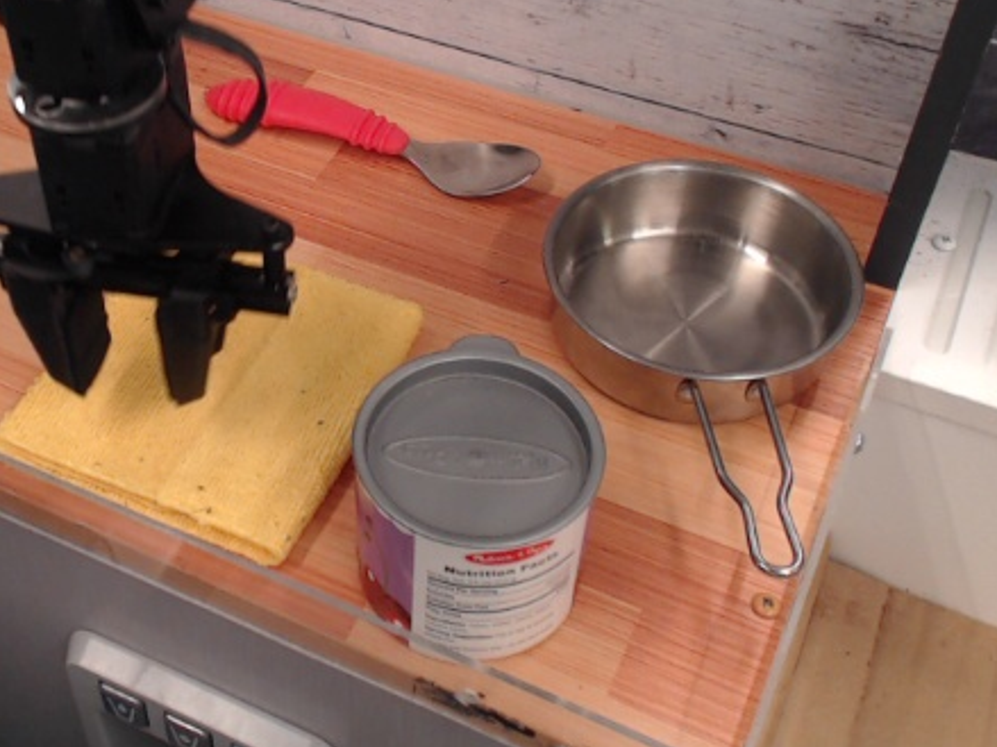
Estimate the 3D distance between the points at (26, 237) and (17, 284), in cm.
1.4
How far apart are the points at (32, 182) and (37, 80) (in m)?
0.057
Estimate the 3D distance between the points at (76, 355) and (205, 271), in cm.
6.3
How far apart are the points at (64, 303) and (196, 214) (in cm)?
5.5
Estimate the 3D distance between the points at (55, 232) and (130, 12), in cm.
7.4
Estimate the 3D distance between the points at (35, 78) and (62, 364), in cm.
10.7
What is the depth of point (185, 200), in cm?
38.9
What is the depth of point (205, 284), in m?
0.385
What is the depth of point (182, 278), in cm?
38.7
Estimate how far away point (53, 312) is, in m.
0.403
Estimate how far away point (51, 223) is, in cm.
38.2
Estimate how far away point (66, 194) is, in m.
0.371
